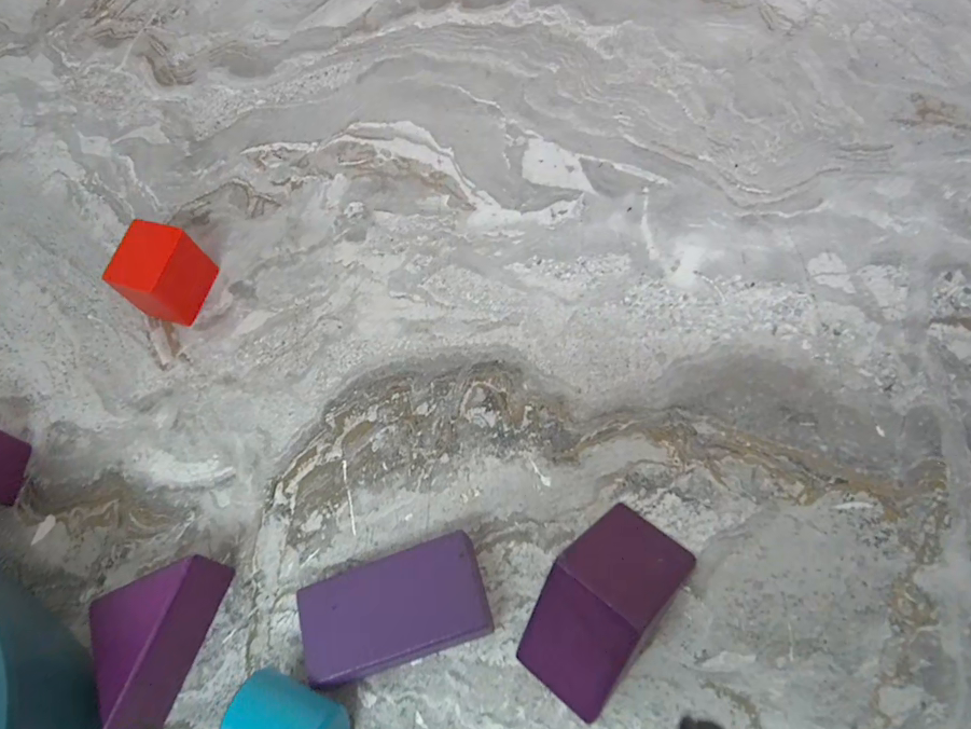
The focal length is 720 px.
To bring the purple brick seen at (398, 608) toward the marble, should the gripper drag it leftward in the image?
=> no
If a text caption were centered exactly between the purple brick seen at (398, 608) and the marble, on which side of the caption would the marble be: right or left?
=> right
